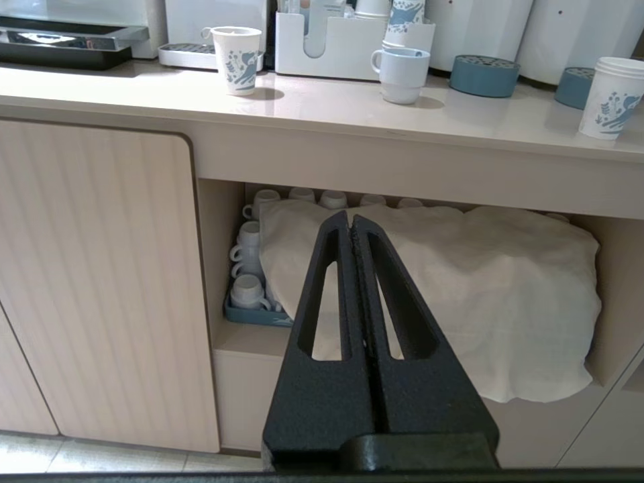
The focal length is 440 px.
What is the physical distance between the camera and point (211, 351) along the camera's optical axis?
0.879 meters

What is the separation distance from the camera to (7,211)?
2.324 feet

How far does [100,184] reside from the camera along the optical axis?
667 millimetres

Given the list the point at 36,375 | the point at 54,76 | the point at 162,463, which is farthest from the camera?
the point at 162,463

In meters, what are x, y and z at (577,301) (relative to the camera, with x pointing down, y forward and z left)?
(0.122, 0.895, -0.520)

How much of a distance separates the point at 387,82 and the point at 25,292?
756 mm

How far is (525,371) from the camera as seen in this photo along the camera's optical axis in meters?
0.888

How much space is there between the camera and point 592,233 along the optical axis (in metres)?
0.977

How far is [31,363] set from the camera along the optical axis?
0.931 m

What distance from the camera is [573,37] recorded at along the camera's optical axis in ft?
2.660

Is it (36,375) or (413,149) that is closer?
(413,149)

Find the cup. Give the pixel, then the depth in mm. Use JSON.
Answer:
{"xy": [617, 97], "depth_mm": 603}

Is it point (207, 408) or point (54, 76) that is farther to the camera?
point (207, 408)

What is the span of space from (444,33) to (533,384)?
72.0cm

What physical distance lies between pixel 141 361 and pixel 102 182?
0.412 metres

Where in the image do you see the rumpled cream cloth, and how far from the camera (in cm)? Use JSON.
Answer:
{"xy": [453, 289], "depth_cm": 87.6}

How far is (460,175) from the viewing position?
0.643 m

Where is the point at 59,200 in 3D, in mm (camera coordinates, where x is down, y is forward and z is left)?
(-65, 689, 420)

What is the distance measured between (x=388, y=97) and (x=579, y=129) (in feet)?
0.955
